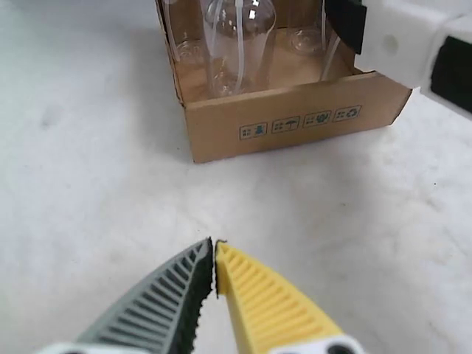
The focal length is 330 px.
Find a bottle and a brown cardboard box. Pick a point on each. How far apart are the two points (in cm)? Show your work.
Bottle: pixel (307, 40), depth: about 34.7 cm
Brown cardboard box: pixel (300, 110), depth: about 23.1 cm
Offset in the image plane: about 10.0 cm
Depth offset = 34.7 - 23.1 = 11.6 cm
Distance = sqrt(offset in the image plane^2 + depth offset^2) = sqrt(10.0^2 + 11.6^2) = 15.3 cm
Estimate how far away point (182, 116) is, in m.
0.286
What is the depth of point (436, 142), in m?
0.254
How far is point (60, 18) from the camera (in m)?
0.390
